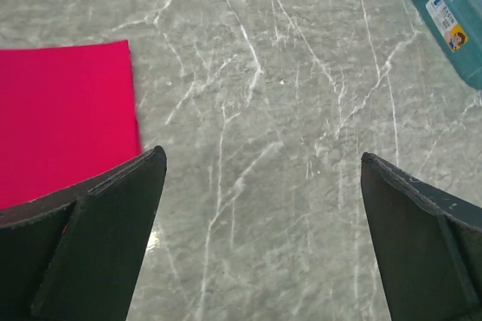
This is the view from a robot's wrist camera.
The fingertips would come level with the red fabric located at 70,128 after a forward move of 7 in.
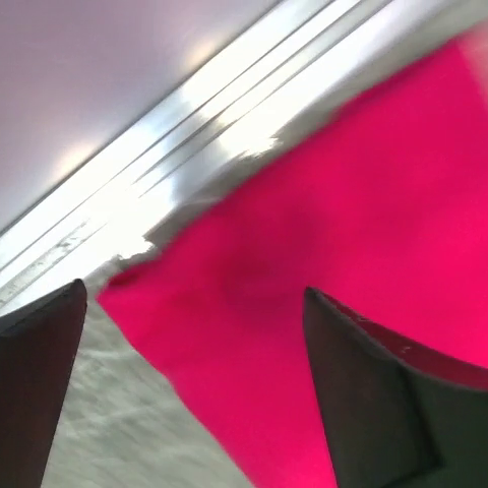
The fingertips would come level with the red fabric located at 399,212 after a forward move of 3 in.
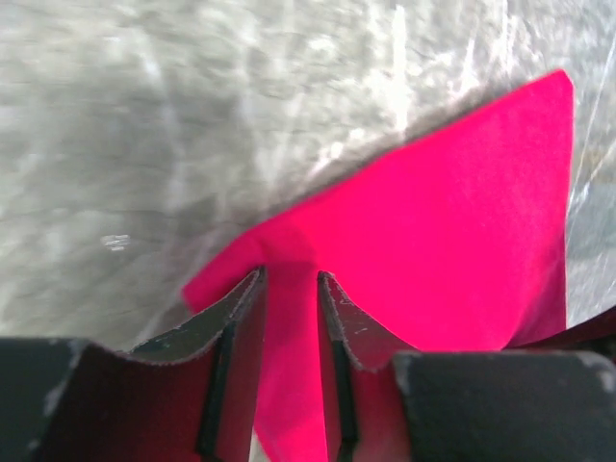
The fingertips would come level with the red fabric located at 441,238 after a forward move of 2 in.
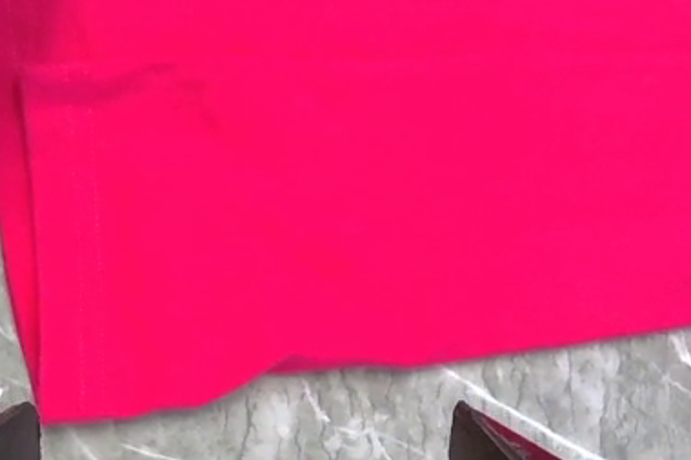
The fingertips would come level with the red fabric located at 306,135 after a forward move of 6 in.
